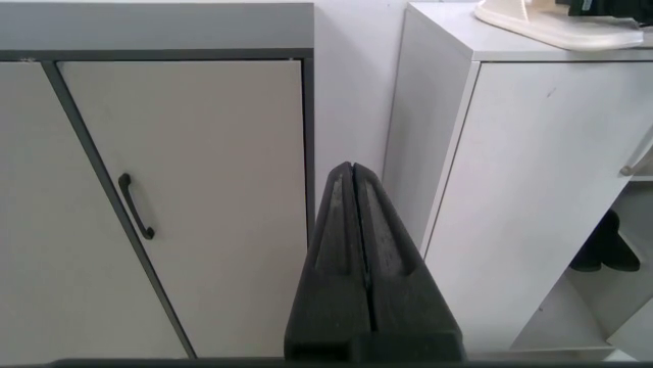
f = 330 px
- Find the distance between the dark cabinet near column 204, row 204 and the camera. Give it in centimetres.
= 40.8
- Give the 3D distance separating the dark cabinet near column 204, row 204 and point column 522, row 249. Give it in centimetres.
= 43.7
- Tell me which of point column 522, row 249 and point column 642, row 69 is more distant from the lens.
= point column 522, row 249
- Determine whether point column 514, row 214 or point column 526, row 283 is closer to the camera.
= point column 514, row 214
